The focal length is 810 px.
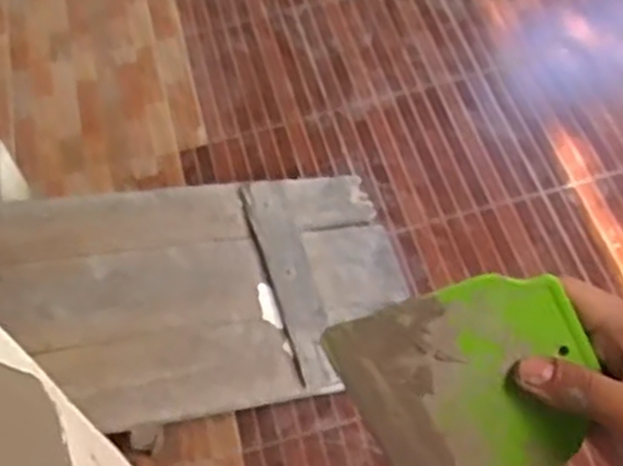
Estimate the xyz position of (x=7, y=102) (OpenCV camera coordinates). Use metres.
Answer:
(-0.770, -0.331, 2.083)

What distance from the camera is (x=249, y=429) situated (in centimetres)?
156.5

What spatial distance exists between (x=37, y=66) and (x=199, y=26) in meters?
0.445

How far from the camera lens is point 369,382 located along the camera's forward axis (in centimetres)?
36.3

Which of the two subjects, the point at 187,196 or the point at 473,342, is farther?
the point at 187,196

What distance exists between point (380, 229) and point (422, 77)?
20.69 inches

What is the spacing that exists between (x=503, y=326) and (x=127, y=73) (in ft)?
6.387

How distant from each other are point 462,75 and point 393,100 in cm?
20.3

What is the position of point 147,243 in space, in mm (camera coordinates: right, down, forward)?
(-330, 22, 1648)

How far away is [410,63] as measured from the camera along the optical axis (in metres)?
2.109

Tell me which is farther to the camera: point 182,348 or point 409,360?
point 182,348

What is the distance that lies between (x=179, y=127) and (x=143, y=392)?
0.801 metres

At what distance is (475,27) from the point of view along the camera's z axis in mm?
2203

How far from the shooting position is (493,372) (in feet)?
1.213

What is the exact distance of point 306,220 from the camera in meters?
1.778

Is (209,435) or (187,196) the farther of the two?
(187,196)

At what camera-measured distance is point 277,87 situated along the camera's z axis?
2.078m

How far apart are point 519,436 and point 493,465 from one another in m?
0.018

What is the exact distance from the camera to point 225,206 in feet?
5.742

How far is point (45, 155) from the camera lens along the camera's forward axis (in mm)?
2031

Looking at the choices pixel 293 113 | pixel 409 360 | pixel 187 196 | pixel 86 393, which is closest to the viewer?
pixel 409 360

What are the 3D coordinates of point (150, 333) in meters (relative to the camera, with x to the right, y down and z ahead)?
(-0.302, 0.190, 1.533)

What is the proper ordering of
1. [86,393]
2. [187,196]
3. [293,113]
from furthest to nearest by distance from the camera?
[293,113] → [187,196] → [86,393]
